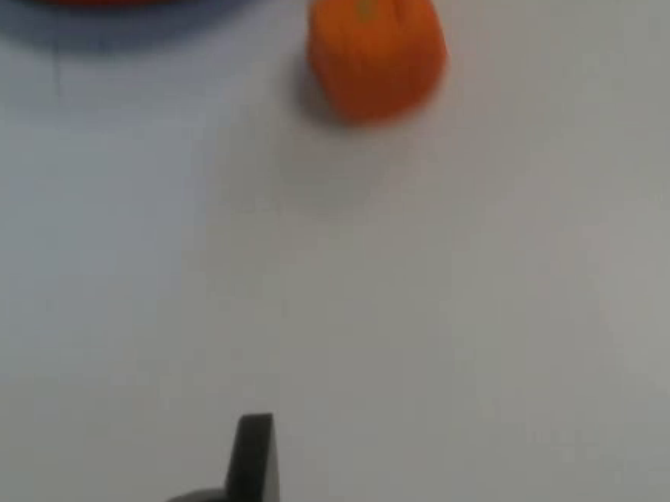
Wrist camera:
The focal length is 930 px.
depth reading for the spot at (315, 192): 43cm
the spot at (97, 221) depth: 44cm
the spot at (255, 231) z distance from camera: 43cm
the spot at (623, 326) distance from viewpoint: 40cm
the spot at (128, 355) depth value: 42cm
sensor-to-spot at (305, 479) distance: 39cm
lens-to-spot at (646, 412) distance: 38cm
